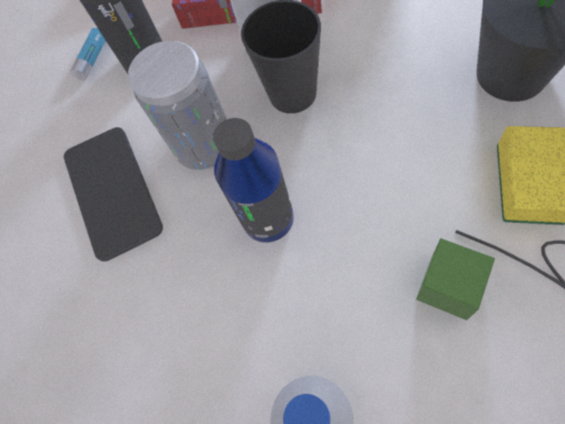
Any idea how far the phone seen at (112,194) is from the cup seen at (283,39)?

25.7 cm

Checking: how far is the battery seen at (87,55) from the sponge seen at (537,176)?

54.5 cm

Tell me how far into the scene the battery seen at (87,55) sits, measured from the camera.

60.5 cm

